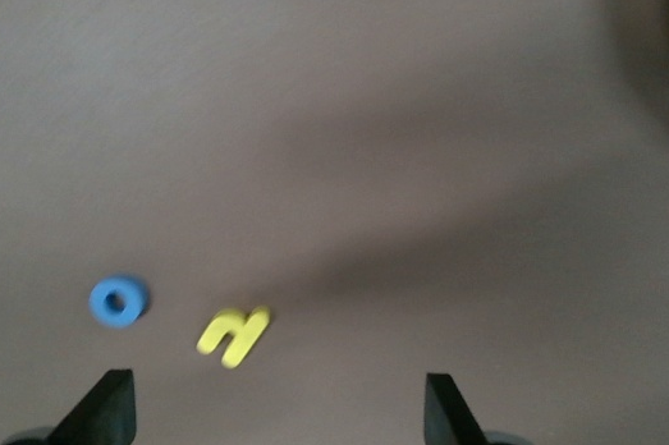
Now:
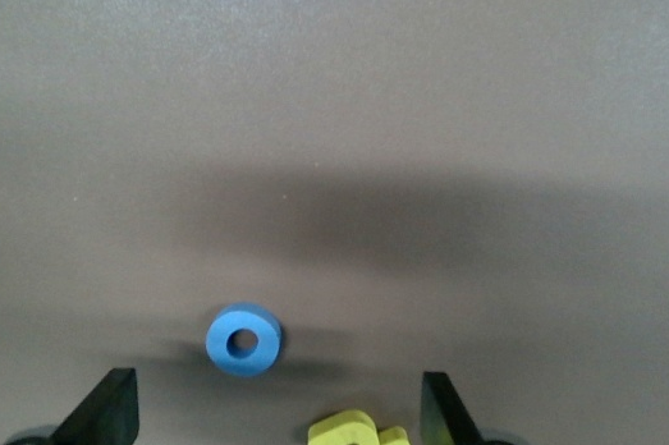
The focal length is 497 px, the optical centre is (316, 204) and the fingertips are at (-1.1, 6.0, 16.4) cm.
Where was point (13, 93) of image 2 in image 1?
out of view
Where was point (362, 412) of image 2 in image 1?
[228, 308]
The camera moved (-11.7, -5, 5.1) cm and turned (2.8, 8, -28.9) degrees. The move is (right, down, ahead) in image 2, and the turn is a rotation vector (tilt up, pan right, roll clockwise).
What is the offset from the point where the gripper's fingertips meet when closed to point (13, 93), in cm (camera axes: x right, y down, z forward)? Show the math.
Match in image 1: out of view, so can't triangulate
Estimated depth ≈ 15.9 cm
Right of the camera = (x - centre x) × depth / focal length = (13 - 316) × 15.9 / 497 = -9.7 cm
Down from the camera = (y - centre y) × depth / focal length = (93 - 204) × 15.9 / 497 = -3.6 cm
Offset = (right, down, depth) - fingertips = (-9.7, -3.6, 15.9) - (-1.1, 6.0, 16.4) = (-8.6, -9.6, -0.5) cm
Is that point where the fingertips would close? no
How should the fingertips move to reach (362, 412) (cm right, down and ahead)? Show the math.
Match in image 1: (228, 308)
Lens distortion: small
With the camera's turn undone = (228, 308) rotated by (-2.8, -8, 28.9) degrees = (108, 261)
Parallax in x = 108 - 362 = -254 px
Pixels from centre = 108 - 316 = -208 px
Depth = (focal length × move right - pixels from centre × move ahead) / parallax = (497 × (-11.7) - (-208) × 5.1) / (-254) = (-5814.9 - (-1060.8)) / (-254) = -4754.1 / (-254) = 18.7 cm
Right of the camera = (x - centre x) × depth / focal length = (362 - 316) × 18.7 / 497 = 1.7 cm
Down from the camera = (y - centre y) × depth / focal length = (412 - 204) × 18.7 / 497 = 7.8 cm
Offset = (right, down, depth) - fingertips = (1.7, 7.8, 18.7) - (-1.1, 6.0, 16.4) = (2.8, 1.8, 2.3) cm
Is that point where the fingertips would close? no
